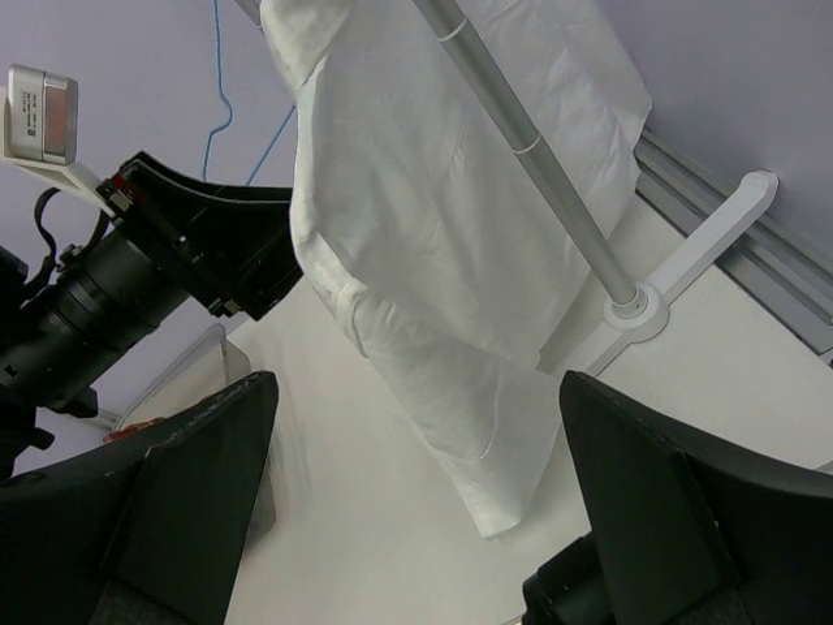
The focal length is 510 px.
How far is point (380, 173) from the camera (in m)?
0.324
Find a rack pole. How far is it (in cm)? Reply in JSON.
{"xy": [521, 130], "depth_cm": 35.2}
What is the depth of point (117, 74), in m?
0.723
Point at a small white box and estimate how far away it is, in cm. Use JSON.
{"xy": [40, 112], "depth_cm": 23.7}
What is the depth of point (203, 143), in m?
0.815
